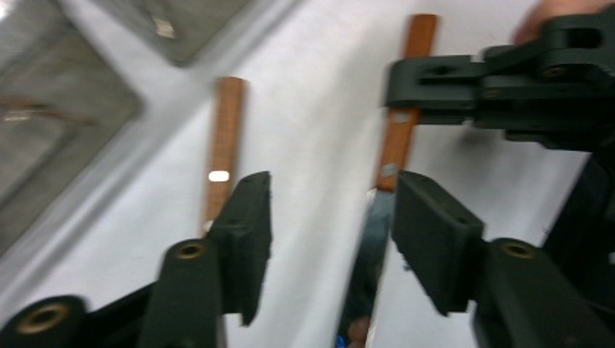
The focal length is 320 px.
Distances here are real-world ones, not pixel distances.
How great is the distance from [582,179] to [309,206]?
0.601 ft

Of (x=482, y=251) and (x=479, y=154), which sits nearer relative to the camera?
(x=482, y=251)

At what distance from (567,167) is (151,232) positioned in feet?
0.865

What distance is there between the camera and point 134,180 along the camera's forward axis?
0.176 meters

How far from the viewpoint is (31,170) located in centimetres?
14.0

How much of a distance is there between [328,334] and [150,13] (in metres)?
0.183

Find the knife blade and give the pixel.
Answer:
[366, 254]

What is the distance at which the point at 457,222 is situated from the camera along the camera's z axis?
0.069 metres

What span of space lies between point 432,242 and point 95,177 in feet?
0.586

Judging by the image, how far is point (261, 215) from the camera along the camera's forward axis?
8.5cm

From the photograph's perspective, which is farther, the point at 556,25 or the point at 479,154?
the point at 479,154

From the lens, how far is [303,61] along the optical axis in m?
0.202

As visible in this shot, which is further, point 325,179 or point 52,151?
point 325,179

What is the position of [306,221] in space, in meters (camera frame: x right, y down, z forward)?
(0.000, 0.027, 0.182)

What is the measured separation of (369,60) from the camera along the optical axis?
0.208 m

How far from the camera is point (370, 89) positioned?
0.204 metres

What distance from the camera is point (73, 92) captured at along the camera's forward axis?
13.2cm

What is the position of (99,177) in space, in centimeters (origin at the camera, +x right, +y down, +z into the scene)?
(-11.6, 0.2, 17.4)
